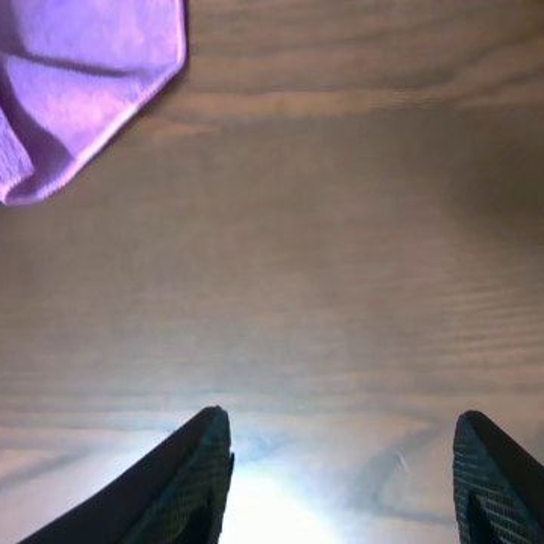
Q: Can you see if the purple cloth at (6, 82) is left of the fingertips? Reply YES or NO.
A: YES.
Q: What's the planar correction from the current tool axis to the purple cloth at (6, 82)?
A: 20 cm to the left / 5 cm up.
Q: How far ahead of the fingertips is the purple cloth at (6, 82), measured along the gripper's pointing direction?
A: 23 cm.
